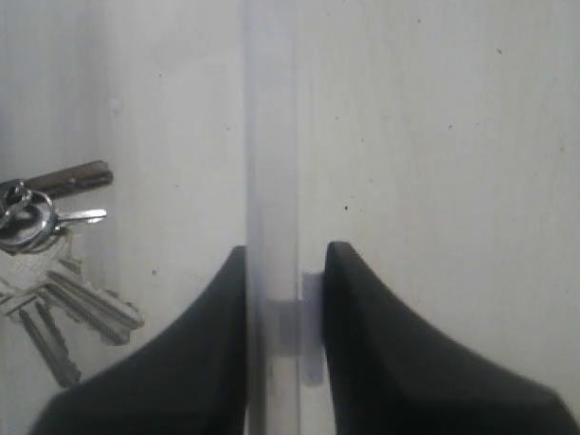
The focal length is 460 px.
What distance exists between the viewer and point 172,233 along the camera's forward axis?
0.753 ft

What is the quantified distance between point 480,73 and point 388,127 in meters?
0.046

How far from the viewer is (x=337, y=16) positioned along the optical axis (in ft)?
0.711

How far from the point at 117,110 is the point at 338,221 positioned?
0.405ft

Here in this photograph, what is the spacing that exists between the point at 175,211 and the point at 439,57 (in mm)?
143

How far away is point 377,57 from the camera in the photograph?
0.704 ft

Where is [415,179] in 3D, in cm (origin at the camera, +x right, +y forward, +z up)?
(5.7, 21.4, 1.7)

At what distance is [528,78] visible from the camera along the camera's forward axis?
205 mm

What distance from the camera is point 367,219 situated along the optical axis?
21.7cm

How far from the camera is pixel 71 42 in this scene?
0.236m

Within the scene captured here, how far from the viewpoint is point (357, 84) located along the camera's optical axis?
0.216 metres

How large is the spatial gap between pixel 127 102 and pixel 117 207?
53 mm

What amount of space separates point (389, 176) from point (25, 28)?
7.97 inches

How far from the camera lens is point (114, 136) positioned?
0.233 meters

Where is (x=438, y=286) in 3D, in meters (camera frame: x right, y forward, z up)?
(0.066, 0.212, -0.031)

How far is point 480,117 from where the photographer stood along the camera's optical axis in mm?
209

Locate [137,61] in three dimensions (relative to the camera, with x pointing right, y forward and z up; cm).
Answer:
(-7.6, 23.1, 7.8)

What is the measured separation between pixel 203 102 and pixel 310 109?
0.053 metres
